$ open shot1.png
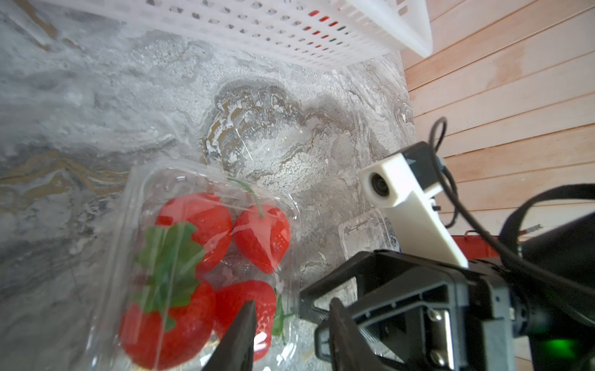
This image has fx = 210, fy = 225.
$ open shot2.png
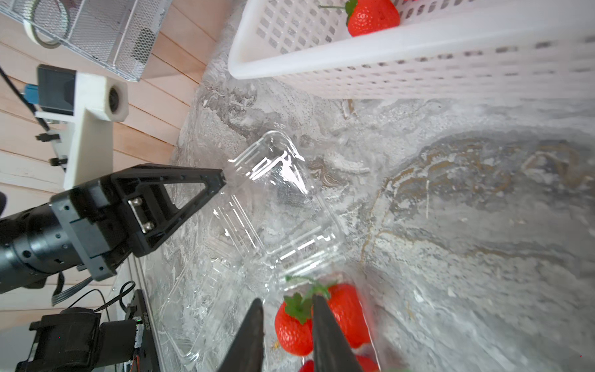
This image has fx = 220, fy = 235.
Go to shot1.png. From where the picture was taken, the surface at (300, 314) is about 6.5 inches away.
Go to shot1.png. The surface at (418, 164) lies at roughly 5.8 inches from the camera.
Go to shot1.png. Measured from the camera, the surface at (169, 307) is 3.8 inches away.
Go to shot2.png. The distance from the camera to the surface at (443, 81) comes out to 5.6 inches.
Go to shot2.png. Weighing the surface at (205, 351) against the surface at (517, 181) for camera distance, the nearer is the surface at (517, 181).
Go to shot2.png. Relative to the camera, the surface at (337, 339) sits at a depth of 2.6 inches.
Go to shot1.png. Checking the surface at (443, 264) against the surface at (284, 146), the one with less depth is the surface at (443, 264).
